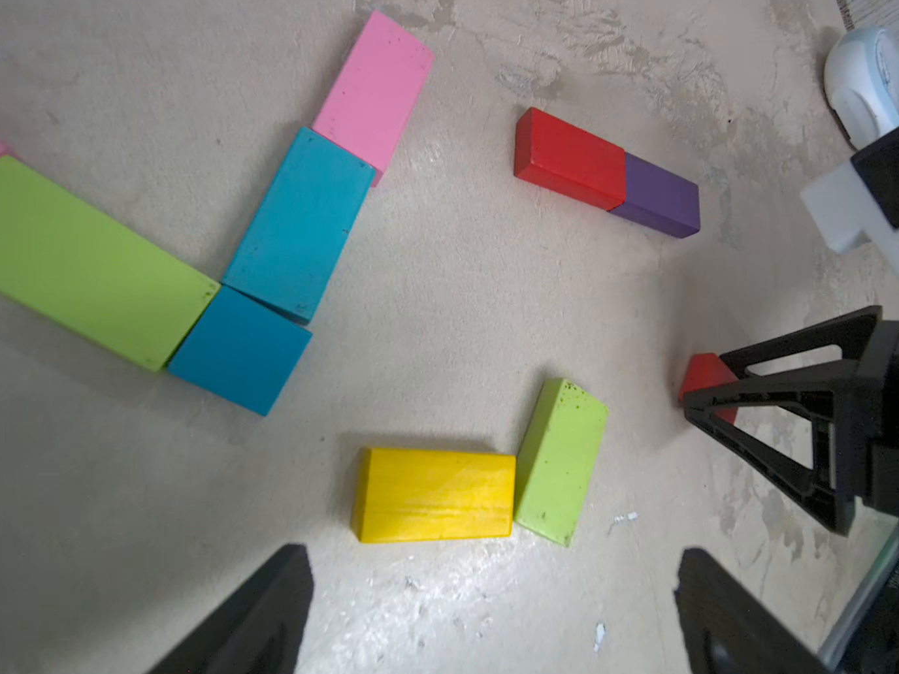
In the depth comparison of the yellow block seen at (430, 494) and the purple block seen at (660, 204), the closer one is the yellow block.
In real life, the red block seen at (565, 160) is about 6.1 centimeters long.
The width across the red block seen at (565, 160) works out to 3.2 centimeters.
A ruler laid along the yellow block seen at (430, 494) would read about 5.9 centimeters.
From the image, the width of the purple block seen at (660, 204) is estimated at 3.2 centimeters.
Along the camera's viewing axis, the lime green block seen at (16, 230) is 11.3 centimeters out.
